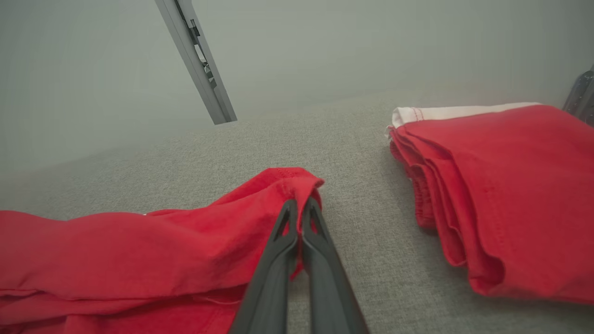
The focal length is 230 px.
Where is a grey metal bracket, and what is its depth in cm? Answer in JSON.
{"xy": [178, 13], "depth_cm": 50.7}
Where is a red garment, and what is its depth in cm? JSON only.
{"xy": [500, 165], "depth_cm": 12.6}
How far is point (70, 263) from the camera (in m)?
0.145
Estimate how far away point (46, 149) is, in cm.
74.7
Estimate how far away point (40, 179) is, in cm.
37.0
